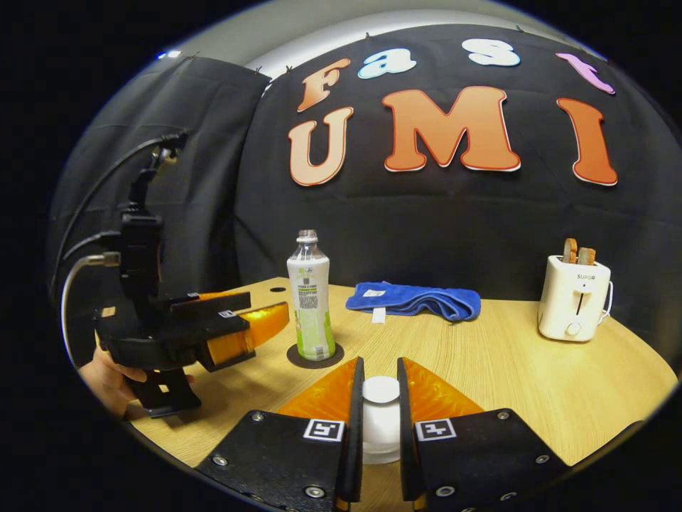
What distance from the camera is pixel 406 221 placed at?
586 millimetres

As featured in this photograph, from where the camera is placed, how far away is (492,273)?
483 millimetres

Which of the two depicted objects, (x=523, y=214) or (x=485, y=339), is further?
(x=523, y=214)

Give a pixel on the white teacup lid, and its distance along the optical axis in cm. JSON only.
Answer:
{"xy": [381, 390], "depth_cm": 10.7}

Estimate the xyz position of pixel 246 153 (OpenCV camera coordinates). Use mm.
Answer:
(-466, -540, 916)

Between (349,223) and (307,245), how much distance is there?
0.393m

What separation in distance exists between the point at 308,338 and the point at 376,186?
485 mm

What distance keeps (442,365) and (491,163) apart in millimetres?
510

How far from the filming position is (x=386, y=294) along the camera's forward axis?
592mm

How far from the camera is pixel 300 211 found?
769mm

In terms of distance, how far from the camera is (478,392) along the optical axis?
19.7 cm

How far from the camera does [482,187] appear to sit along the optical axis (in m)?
0.447

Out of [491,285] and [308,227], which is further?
[308,227]

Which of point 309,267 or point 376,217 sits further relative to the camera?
point 376,217

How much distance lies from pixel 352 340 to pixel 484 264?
15.21 inches

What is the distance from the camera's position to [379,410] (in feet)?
0.301

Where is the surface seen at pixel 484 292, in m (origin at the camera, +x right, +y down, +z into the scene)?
(0.377, 0.111, 0.508)

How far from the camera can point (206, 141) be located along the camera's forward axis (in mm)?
743
